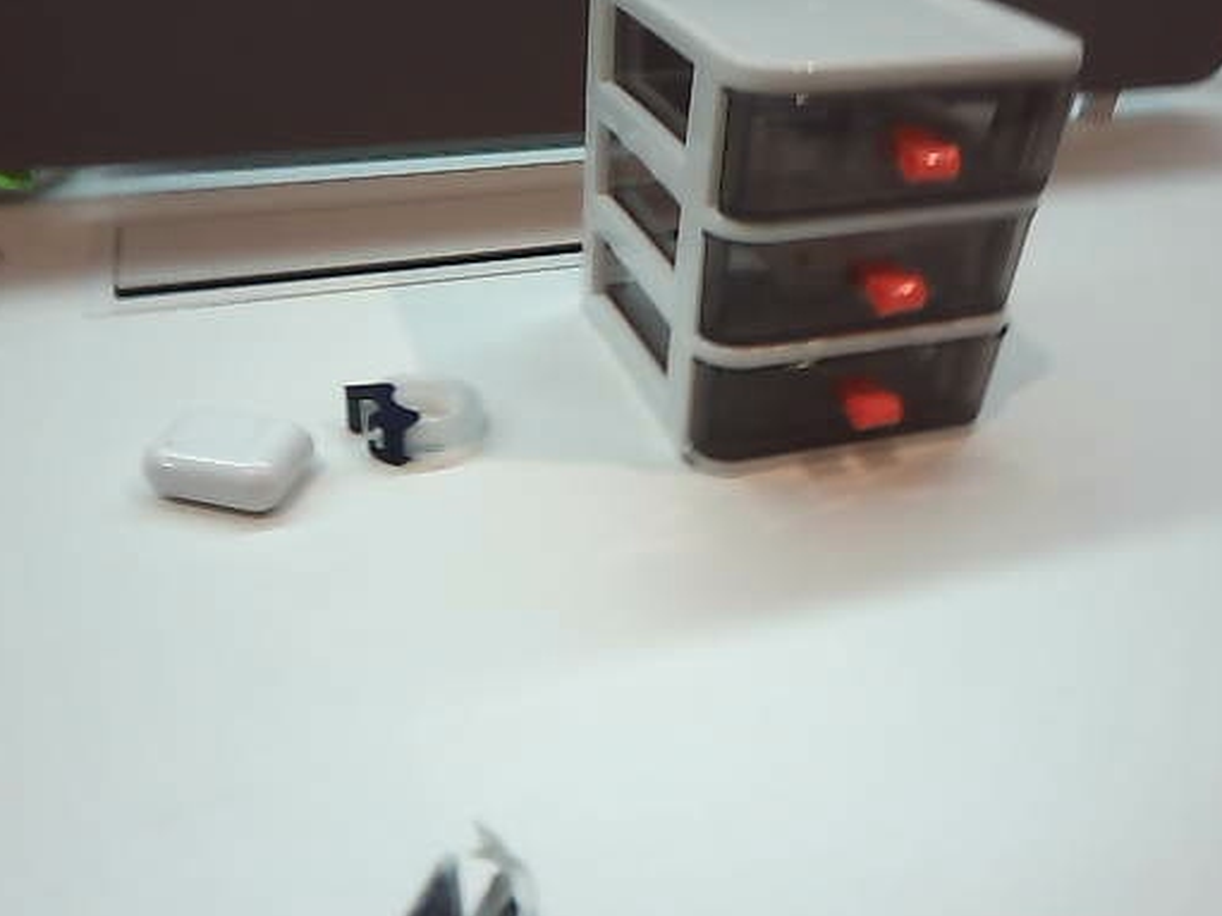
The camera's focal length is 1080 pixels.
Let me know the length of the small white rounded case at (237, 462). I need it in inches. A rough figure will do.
Roughly 2 inches.
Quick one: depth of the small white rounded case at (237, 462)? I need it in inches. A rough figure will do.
That's 15 inches.
